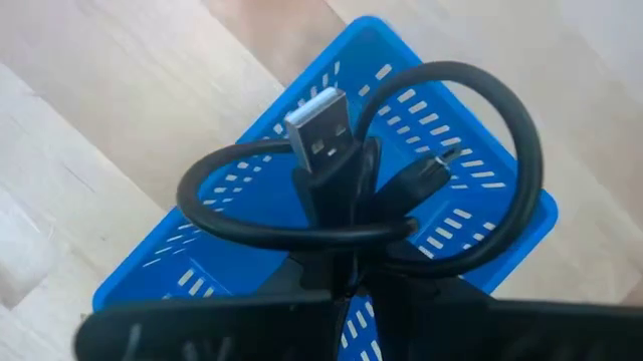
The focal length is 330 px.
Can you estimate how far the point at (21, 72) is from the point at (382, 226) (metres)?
Roughly 0.204 metres in a straight line.

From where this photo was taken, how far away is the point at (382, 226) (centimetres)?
Estimated at 7.6 centimetres.

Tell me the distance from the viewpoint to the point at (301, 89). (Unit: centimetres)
12.3 centimetres or so.

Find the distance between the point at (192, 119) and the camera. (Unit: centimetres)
17.5 centimetres, roughly.

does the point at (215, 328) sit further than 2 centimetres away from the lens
Yes.

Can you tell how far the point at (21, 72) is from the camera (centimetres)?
16.8 centimetres from the camera.

